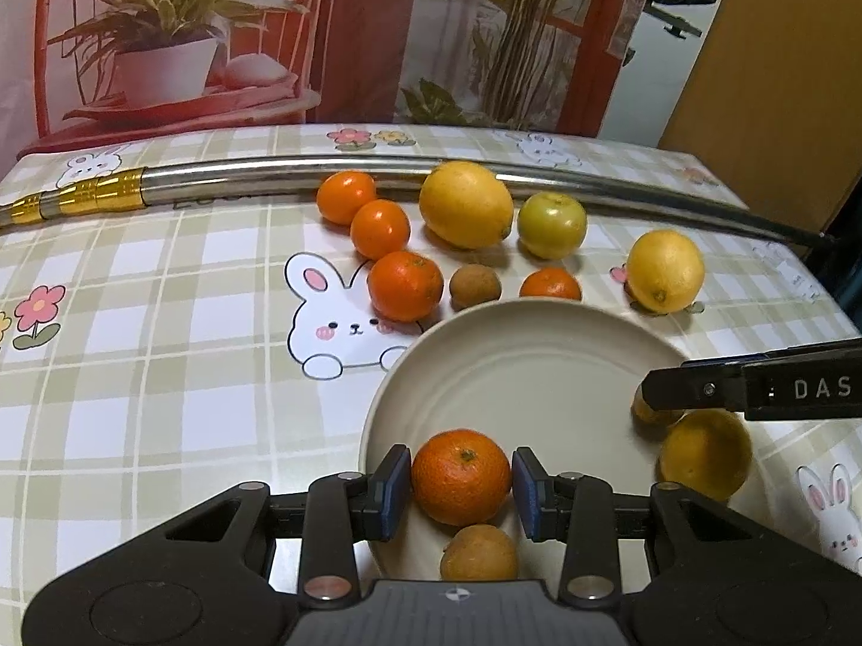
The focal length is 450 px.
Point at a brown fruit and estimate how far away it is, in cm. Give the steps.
Location: (475, 287)
Endpoints: (449, 292), (498, 277)
Size in the image = sqrt((498 - 449)**2 + (292 - 277)**2) = 51 px
Real size ~ 2.6 cm
Distance = focal length * real size / size in the image = 450 * 2.6 / 51 = 22.9 cm
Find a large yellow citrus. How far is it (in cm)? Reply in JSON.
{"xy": [466, 204], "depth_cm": 24.1}
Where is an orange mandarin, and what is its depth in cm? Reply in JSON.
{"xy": [462, 475], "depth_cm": 13.3}
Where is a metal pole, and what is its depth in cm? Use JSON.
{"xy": [289, 170], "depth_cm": 25.9}
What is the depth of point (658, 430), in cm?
20.0
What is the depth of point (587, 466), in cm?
18.4
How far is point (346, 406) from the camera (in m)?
0.184
